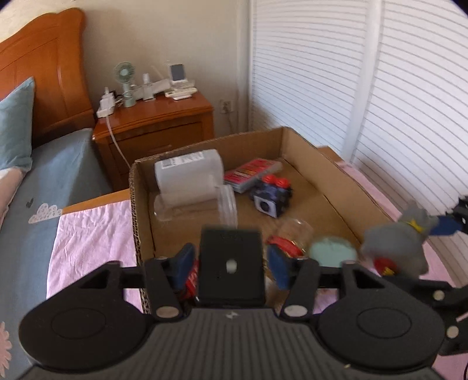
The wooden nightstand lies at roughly 746 mm from the camera.
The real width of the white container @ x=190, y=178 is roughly 83 mm.
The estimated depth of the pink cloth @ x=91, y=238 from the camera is 267 mm.
